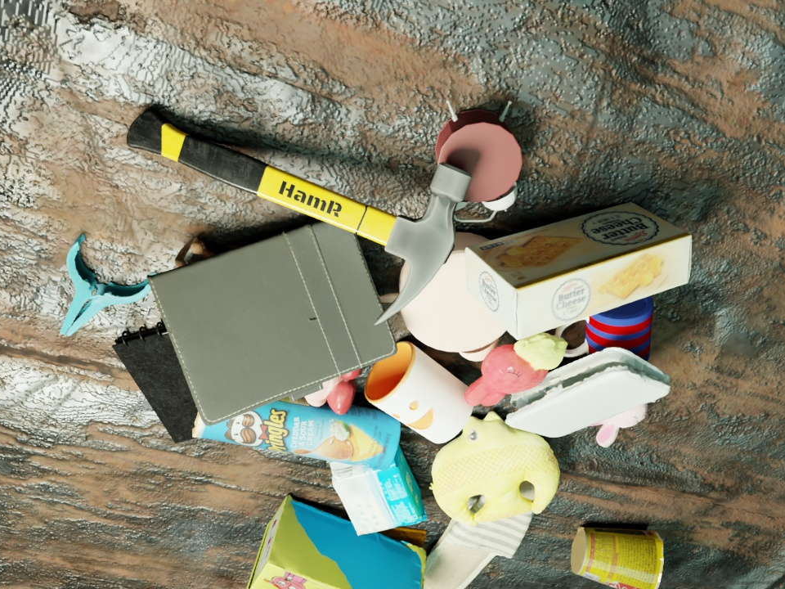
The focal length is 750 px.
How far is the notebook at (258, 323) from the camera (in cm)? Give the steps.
Opposite edges: (175, 353), (375, 286)
True size across the view ≈ 21.4 cm
Size in pixels = √((375 − 175)² + (353 − 286)²) = 211 px
Distance = focal length × true size / size in pixels = 750 × 21.4 / 211 = 76.1 cm
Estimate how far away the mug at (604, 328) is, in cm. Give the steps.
Opposite edges: (566, 353), (650, 353)
True size across the view ≈ 9.8 cm
Size in pixels = 650 − 566 = 84 px
Distance = focal length × true size / size in pixels = 750 × 9.8 / 84 = 87.5 cm
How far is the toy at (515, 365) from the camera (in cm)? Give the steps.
Opposite edges: (464, 392), (567, 345)
True size across the view ≈ 12.9 cm
Size in pixels = √((567 − 464)² + (392 − 345)²) = 113 px
Distance = focal length × true size / size in pixels = 750 × 12.9 / 113 = 85.6 cm
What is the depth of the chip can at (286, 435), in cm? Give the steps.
Opposite edges: (197, 415), (398, 444)
True size across the view ≈ 23.7 cm
Size in pixels = √((398 − 197)² + (444 − 415)²) = 203 px
Distance = focal length × true size / size in pixels = 750 × 23.7 / 203 = 87.6 cm
